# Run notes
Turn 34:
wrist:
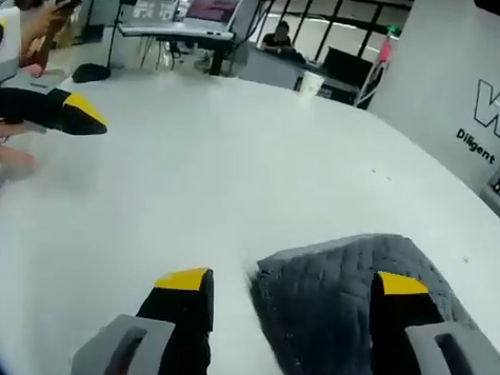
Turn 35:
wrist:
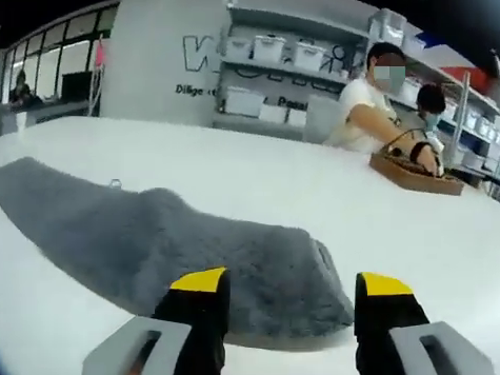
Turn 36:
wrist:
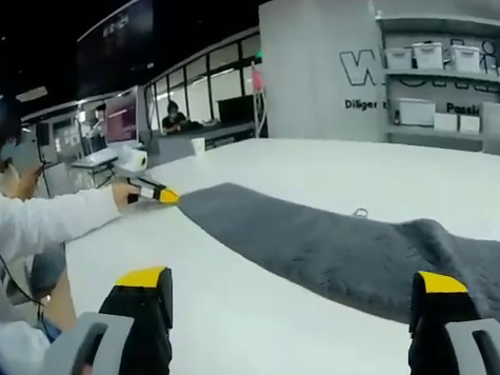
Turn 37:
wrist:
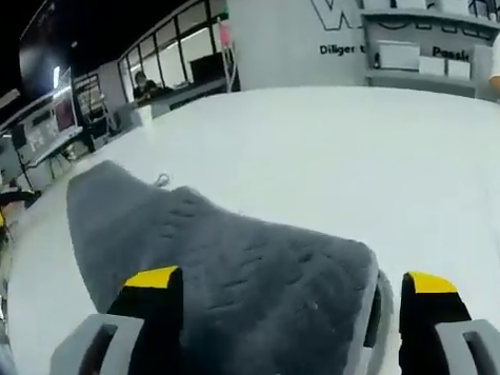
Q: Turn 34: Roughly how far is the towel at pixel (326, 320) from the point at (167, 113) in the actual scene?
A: Around 0.338 meters.
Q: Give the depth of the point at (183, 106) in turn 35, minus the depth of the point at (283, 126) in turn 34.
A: 2.178 meters.
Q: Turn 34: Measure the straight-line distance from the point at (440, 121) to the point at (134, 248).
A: Around 2.707 meters.
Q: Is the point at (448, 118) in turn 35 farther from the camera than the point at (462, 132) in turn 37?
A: Yes.
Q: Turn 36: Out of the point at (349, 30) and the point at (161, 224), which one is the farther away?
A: The point at (349, 30).
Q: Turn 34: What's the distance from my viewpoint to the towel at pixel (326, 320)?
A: Around 0.120 meters.
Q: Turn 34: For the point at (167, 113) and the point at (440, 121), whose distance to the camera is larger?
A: The point at (440, 121).
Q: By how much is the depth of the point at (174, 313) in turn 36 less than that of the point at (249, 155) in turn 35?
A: 0.447 meters.
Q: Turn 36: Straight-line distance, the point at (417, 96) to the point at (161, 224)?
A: Around 2.718 meters.
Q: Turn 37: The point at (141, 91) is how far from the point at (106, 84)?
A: Around 4.398 meters.
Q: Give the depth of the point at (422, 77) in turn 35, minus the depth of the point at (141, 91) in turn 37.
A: -0.824 meters.
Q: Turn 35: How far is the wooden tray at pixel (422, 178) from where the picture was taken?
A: Around 0.549 meters.
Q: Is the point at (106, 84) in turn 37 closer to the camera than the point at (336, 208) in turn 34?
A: No.
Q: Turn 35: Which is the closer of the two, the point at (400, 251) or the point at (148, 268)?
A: The point at (148, 268).
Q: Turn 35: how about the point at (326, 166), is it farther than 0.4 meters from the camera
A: Yes.
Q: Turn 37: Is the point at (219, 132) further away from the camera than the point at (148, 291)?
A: Yes.
